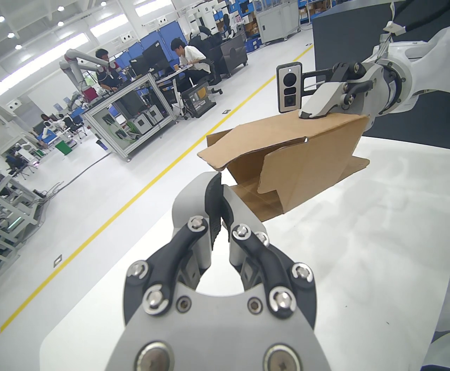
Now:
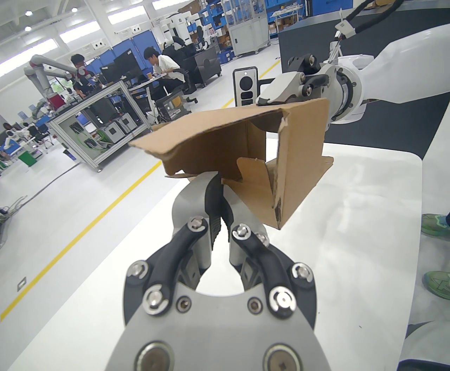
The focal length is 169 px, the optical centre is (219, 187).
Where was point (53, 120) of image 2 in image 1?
[87, 112]
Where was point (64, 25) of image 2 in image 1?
[94, 19]
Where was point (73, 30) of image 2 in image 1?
[102, 23]
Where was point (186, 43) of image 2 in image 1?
[212, 32]
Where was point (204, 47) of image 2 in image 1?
[230, 36]
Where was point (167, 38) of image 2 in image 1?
[193, 28]
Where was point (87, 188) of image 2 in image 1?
[118, 176]
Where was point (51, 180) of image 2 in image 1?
[85, 167]
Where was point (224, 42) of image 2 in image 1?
[250, 30]
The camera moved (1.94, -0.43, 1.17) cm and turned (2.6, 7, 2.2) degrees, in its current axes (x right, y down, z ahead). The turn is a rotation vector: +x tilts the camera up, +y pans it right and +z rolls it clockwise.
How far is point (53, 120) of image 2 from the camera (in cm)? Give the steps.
Same point in image 1: (87, 112)
Lens distortion: too large to triangulate
Depth by eye ≈ 201.1 cm
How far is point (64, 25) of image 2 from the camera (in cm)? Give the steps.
Same point in image 1: (94, 19)
Lens distortion: too large to triangulate
Depth by eye ≈ 483.4 cm
